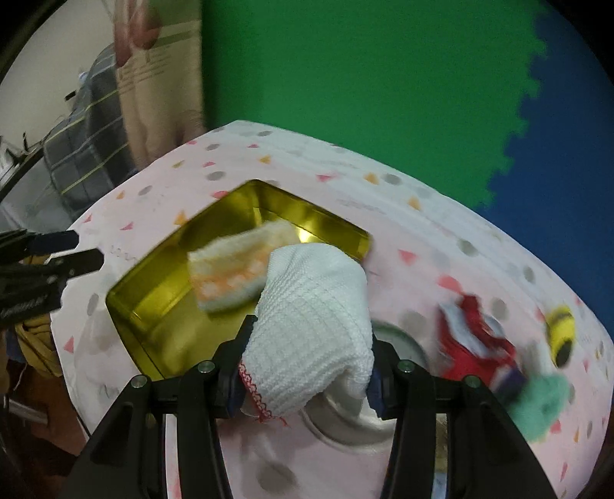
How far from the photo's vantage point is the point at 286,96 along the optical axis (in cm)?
44.7

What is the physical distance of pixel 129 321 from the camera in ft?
0.67

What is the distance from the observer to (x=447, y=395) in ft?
0.20

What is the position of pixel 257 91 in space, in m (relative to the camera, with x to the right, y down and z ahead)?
(-0.121, -0.431, 0.485)

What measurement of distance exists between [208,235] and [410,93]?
386mm

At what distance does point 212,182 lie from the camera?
36.3cm

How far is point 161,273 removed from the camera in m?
0.24

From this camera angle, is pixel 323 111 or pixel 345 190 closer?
pixel 345 190

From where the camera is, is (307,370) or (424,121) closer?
(307,370)

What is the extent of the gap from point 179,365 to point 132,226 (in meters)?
0.25

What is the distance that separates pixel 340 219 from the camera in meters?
0.25

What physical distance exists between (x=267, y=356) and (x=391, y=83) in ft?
1.43

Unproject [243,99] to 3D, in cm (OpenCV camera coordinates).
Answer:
(-17.0, -44.4, 52.7)

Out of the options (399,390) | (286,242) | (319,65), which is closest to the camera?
(399,390)

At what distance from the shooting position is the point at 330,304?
95 millimetres

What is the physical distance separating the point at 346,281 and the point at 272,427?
0.15 metres

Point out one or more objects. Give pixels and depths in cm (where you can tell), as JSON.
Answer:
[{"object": "red cloth", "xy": [472, 334], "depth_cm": 17.4}, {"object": "white waffle-weave cloth", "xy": [311, 307], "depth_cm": 9.5}, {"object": "steel bowl", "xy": [345, 434], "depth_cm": 14.6}, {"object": "yellow bee toy", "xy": [560, 330]}, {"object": "gold metal tray", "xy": [154, 299], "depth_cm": 23.1}, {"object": "folded orange-and-white cloth", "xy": [230, 273], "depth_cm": 22.5}]

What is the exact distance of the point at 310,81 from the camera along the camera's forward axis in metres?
0.39
